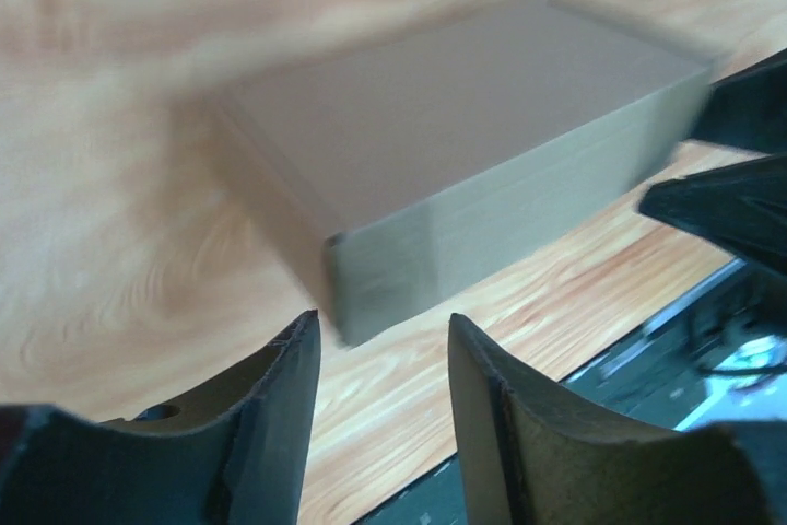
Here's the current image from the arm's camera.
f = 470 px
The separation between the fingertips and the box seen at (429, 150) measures 5.9 centimeters.
